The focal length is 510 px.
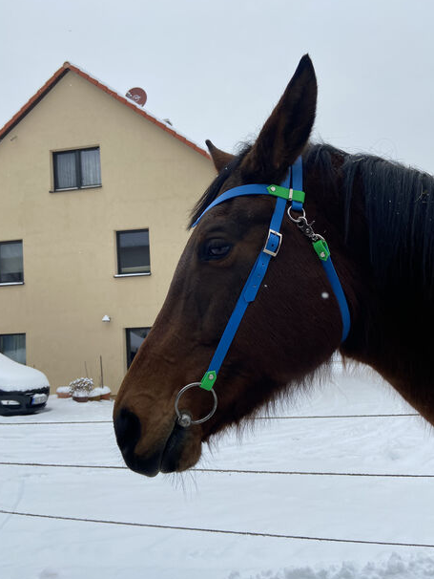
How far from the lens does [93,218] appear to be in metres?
14.0

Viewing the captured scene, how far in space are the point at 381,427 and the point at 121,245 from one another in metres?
8.80

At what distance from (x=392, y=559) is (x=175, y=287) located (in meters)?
2.68

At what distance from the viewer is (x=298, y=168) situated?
64.8 inches

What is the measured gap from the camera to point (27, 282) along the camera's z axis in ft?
47.1

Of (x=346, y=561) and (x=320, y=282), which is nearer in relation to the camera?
(x=320, y=282)

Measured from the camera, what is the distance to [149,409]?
1535 millimetres

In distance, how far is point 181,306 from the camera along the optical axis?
1.62m

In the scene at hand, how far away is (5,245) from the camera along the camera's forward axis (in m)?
14.9

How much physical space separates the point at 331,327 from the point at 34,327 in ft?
45.3

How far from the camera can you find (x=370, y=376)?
2281 millimetres

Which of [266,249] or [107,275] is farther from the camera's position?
[107,275]

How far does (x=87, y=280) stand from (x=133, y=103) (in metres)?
4.88

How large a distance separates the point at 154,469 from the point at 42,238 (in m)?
13.8

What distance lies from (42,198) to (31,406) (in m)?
6.41

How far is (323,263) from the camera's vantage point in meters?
1.58

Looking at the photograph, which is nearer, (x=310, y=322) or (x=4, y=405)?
(x=310, y=322)

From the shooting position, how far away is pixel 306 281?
5.19ft

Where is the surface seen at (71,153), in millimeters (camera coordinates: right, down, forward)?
(-4121, -3837, 14509)

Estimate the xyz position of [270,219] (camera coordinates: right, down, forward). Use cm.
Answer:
(17, -22, 161)

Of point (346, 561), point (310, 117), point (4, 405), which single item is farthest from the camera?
point (4, 405)

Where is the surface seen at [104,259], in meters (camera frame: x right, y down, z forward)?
(-3.04, -0.81, 13.83)

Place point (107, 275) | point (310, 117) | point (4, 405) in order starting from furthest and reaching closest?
point (107, 275)
point (4, 405)
point (310, 117)
